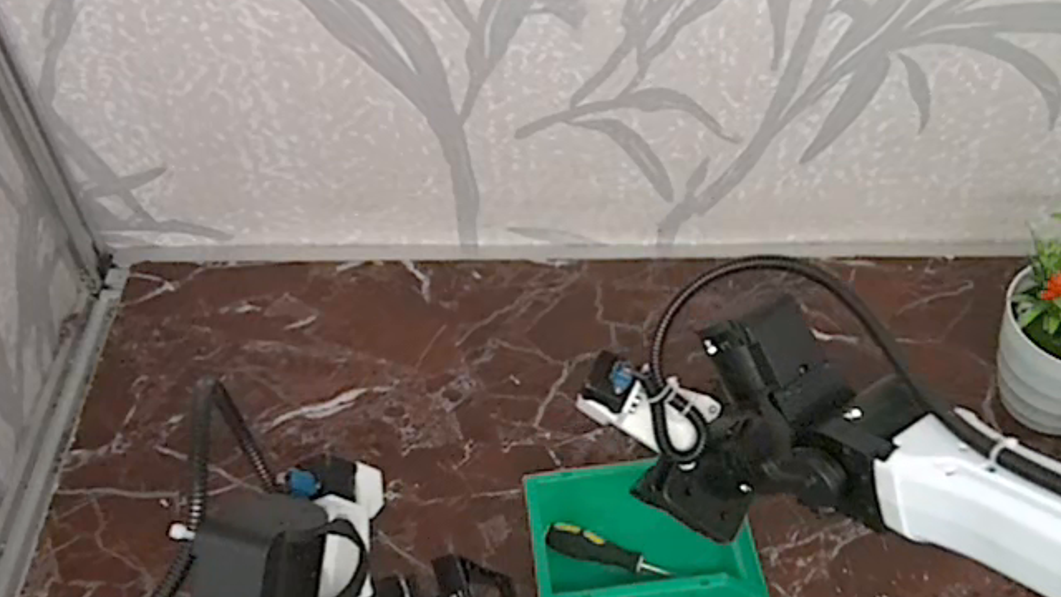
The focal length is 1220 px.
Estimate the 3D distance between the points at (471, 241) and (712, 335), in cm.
58.4
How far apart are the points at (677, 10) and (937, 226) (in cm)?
37.8
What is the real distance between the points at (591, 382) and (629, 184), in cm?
46.0
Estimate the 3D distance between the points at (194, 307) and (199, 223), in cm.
10.0
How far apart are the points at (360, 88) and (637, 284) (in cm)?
32.4
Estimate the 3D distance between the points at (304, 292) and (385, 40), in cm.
26.9
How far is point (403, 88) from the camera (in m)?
1.13
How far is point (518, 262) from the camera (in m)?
1.23
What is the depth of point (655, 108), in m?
1.15
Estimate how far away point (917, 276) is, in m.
1.22
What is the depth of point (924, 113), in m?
1.17
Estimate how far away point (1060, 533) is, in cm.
57.0
